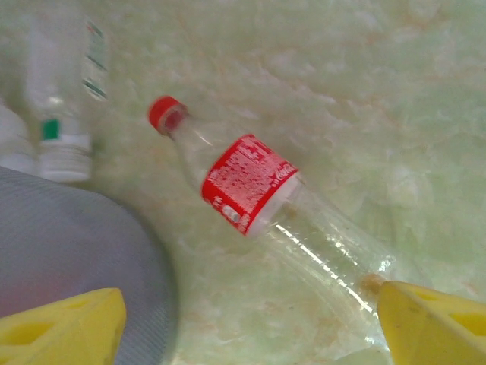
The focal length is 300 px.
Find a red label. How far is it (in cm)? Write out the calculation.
Location: (247, 175)
Edge pixels: (219, 211), (270, 149)
Size in pixels = √((270 − 219)² + (211 − 149)²) = 80 px
Physical size ≈ 5.7 cm
Depth = focal length × physical size ÷ size in pixels = 300 × 5.7 ÷ 80 = 21.4 cm
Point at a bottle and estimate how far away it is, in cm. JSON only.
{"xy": [66, 77], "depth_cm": 25.6}
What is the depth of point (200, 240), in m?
0.259
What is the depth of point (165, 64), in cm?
29.6
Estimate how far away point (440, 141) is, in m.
0.231
